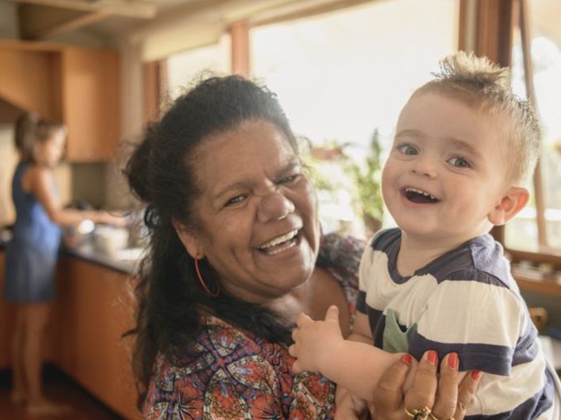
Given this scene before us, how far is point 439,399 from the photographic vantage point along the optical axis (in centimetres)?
93

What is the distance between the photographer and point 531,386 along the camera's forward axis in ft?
3.27

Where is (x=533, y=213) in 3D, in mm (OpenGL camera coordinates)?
(1089, -16, -2737)

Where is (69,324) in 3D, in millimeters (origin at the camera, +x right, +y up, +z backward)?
(-1376, -747, -4196)

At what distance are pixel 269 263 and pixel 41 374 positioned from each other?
3645 millimetres

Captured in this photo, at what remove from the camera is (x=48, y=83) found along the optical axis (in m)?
5.22

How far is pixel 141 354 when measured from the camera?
133cm

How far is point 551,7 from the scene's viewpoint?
8.38 feet

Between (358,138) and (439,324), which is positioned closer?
(439,324)

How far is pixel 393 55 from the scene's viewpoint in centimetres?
324

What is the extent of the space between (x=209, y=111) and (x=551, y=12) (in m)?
1.91

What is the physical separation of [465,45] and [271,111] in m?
1.71

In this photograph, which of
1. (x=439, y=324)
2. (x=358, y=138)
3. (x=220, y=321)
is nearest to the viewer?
(x=439, y=324)

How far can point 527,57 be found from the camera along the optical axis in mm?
2617

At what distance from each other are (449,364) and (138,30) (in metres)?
4.62

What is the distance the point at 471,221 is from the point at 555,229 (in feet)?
6.17

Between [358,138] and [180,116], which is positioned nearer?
[180,116]

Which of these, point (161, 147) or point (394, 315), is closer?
point (394, 315)

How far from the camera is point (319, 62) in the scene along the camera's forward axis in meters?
3.70

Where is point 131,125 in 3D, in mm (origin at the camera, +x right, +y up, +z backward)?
(-1236, 696, -5315)

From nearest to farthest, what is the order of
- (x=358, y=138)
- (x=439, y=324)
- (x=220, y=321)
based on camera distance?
(x=439, y=324) → (x=220, y=321) → (x=358, y=138)

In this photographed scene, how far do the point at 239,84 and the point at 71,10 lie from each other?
3.42 metres

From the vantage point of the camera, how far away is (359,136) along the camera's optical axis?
11.6 feet
